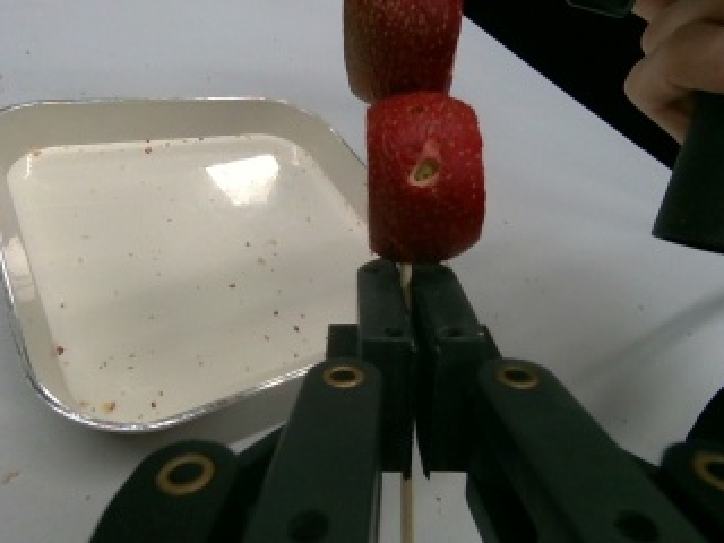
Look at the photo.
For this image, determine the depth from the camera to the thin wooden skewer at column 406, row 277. Roughly 0.099 m from the viewpoint.
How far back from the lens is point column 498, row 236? Close to 0.268 m.
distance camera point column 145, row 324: Roughly 0.159 m from the viewpoint.
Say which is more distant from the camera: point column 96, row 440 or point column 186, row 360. Farther: point column 186, row 360
